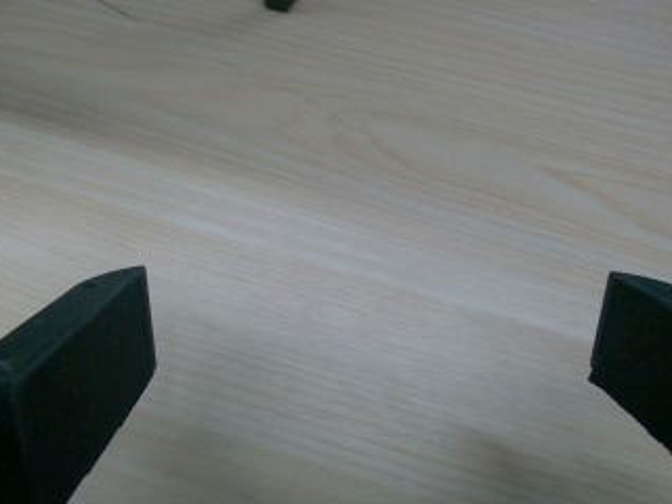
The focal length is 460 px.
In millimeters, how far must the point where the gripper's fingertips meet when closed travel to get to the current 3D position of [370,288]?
54

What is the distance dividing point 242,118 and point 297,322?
11.1 cm

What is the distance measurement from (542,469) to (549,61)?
23.8 centimetres

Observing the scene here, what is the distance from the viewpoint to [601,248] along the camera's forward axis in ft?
0.621

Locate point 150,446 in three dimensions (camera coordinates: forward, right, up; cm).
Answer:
(12.7, -5.2, -5.5)

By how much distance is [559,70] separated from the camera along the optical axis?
0.272m

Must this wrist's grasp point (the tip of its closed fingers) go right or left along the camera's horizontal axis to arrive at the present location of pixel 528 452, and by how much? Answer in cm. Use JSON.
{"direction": "right", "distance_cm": 5.0}

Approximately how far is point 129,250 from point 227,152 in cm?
6.3

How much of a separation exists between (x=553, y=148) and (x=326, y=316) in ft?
0.491

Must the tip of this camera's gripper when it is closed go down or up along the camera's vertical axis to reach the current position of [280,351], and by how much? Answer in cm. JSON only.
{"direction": "down", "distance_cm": 2.6}

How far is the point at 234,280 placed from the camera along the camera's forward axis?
16.3 cm

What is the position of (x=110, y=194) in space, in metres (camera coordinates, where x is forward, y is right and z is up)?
(0.181, -0.090, 0.023)

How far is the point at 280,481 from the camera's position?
125 mm

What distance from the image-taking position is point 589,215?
20.0 cm

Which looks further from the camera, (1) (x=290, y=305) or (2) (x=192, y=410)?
(1) (x=290, y=305)

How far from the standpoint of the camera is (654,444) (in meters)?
0.143

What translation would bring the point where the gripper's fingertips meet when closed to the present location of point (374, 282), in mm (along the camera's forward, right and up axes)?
(55, 7, -5)

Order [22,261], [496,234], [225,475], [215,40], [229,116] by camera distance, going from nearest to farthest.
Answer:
[225,475] < [22,261] < [496,234] < [229,116] < [215,40]

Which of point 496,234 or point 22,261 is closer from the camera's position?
point 22,261

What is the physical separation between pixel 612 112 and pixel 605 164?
0.158 ft

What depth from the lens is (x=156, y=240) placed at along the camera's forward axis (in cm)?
16.9

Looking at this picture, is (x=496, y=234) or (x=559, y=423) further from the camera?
(x=496, y=234)

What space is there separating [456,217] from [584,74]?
0.508 ft

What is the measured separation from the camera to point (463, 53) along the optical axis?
0.892 feet

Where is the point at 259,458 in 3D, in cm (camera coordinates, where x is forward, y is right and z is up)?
(12.8, -2.2, -5.8)

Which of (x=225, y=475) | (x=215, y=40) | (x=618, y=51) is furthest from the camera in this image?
(x=618, y=51)

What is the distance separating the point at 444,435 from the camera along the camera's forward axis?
138mm
